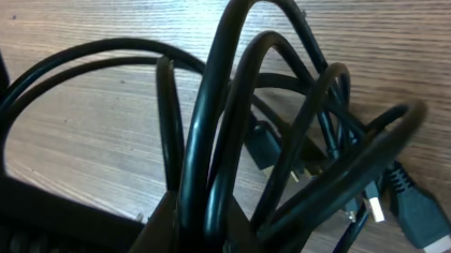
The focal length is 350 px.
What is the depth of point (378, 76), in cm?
18.5
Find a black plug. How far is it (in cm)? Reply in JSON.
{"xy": [416, 208], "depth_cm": 16.7}
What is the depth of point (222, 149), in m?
0.078
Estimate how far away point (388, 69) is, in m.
0.183
